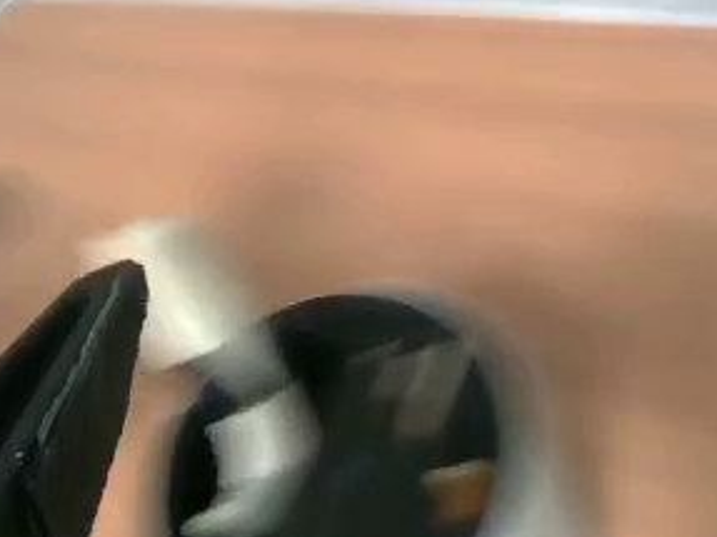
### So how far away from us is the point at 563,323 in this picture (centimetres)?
54.6 centimetres.

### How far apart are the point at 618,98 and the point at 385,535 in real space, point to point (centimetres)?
52.0 centimetres.

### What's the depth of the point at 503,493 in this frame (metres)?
0.262 metres.

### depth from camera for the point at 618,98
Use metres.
0.683 metres.

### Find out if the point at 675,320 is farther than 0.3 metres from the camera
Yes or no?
Yes.

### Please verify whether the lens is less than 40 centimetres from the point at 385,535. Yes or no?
Yes.

